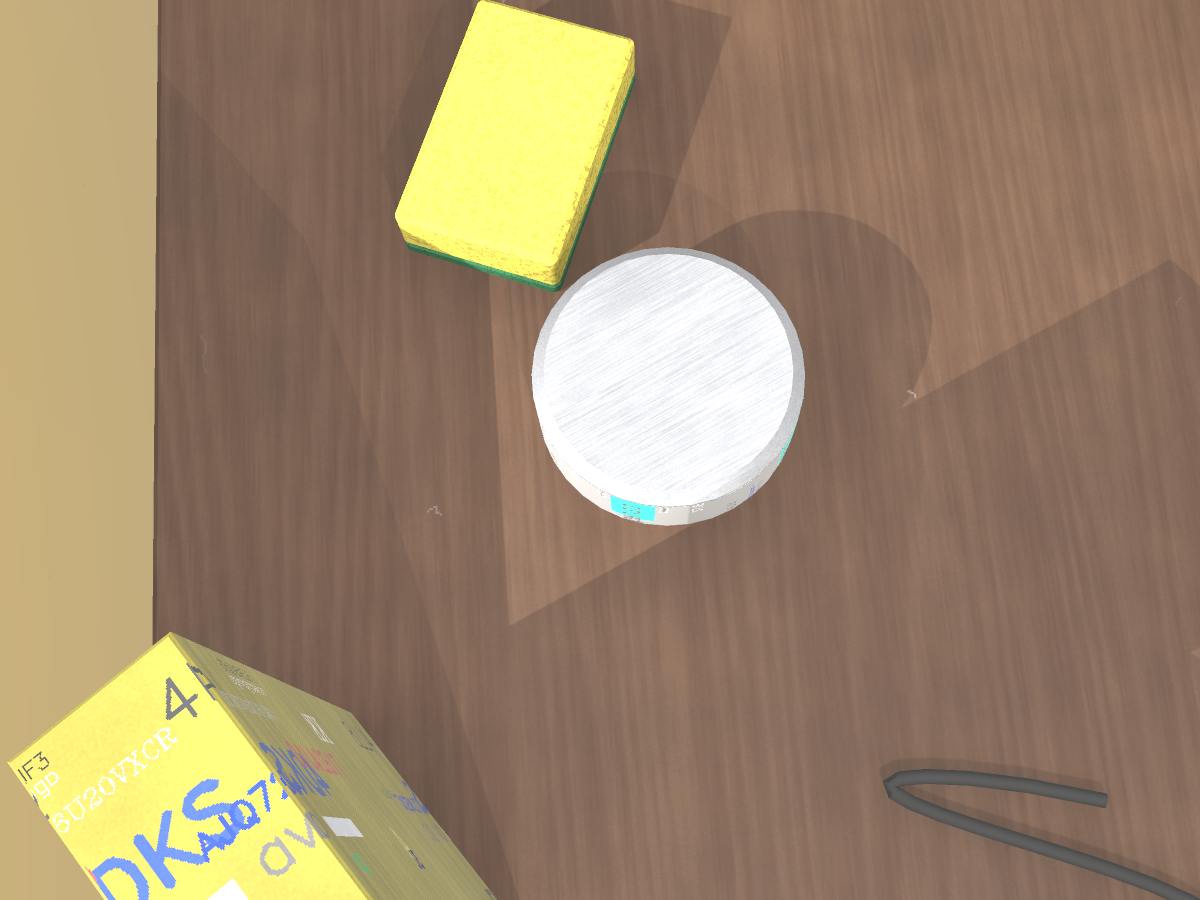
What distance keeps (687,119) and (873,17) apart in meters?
0.077

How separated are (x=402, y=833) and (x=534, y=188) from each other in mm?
214

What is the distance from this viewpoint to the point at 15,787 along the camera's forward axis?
1.951ft

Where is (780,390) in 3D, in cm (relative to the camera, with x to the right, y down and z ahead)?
(5.5, -1.8, 44.1)

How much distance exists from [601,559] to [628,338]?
7.3cm

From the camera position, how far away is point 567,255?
481 mm

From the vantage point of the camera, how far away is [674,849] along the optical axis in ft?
1.443

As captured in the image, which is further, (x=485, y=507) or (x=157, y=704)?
(x=485, y=507)

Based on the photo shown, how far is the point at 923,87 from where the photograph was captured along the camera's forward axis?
0.506 m

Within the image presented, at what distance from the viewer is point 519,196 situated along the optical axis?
471 millimetres

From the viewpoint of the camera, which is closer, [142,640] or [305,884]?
[305,884]

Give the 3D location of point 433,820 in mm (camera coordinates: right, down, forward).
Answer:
(-51, 113, 439)

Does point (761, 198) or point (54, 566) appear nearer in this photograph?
point (761, 198)

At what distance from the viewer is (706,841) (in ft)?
1.444

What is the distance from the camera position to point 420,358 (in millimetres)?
485

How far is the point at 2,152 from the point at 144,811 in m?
0.448

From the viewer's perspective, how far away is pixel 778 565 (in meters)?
0.462
